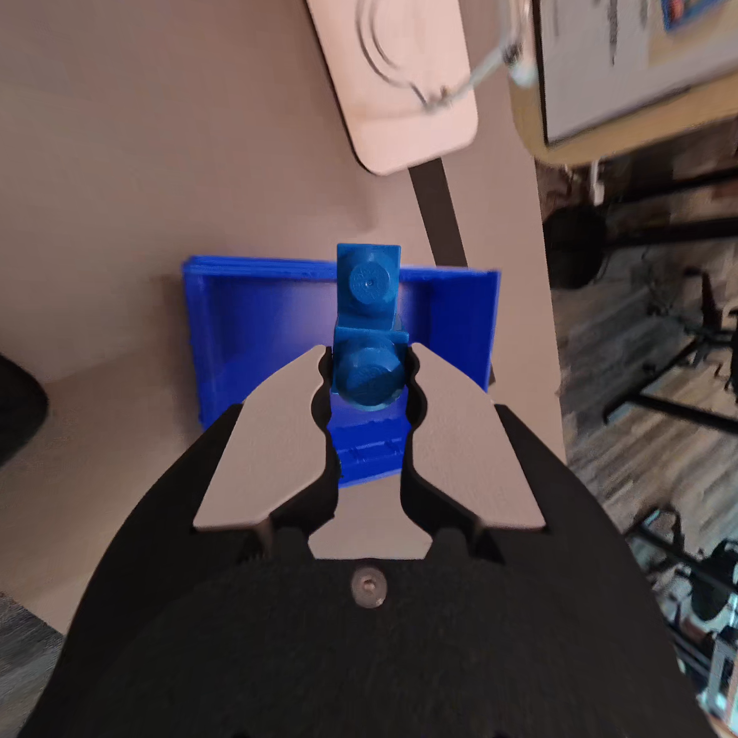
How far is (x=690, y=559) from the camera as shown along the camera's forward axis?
2.176 m

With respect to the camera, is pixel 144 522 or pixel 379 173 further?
pixel 379 173

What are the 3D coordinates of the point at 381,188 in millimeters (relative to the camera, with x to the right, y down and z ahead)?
(14, -205, 352)

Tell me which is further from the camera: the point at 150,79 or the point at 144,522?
the point at 150,79

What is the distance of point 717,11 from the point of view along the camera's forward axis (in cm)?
15.0

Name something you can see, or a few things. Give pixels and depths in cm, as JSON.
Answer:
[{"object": "open blue bin", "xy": [259, 339], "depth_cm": 33.8}]

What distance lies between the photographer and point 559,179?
1332mm

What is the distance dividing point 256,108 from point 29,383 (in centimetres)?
31.7

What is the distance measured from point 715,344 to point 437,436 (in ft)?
8.256

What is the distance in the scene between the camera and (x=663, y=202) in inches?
64.15

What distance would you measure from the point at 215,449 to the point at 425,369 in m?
0.069

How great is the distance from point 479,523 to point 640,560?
3.852m

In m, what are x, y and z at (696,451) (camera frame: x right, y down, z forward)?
(2.738, 0.692, 2.588)

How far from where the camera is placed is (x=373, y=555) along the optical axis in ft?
1.622

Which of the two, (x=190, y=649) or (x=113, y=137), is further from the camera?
(x=113, y=137)

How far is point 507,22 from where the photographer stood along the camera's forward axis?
0.191 metres

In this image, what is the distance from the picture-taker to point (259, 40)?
10.93 inches

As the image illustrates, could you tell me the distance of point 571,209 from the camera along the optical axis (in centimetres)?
133.2
